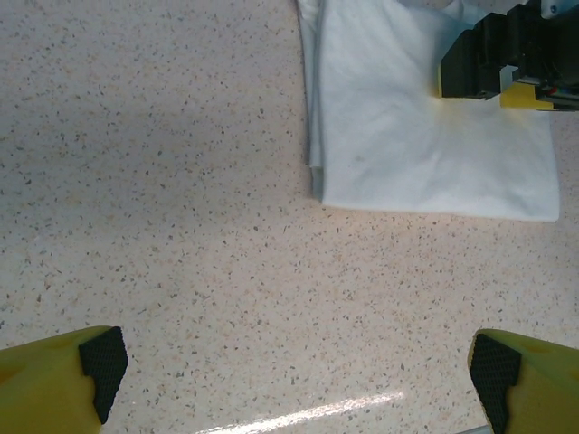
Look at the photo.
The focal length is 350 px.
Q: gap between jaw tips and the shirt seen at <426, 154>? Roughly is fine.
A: The gap is 0.30 m.
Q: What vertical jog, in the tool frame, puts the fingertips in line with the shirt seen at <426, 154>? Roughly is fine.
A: The gripper should go 0.03 m down.
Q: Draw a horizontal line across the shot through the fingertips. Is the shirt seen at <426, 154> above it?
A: Yes.
